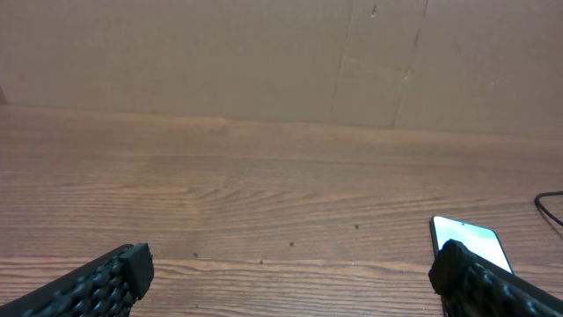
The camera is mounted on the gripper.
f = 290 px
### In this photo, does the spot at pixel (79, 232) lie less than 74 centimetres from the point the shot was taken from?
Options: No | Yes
Yes

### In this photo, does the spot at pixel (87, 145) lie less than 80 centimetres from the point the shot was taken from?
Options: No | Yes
Yes

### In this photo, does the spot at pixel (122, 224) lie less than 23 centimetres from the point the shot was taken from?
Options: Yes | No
No

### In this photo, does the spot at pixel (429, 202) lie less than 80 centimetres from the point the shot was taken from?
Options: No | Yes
Yes

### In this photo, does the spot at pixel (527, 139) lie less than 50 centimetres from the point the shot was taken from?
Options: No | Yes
No

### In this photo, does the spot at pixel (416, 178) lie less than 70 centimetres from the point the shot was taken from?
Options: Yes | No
Yes

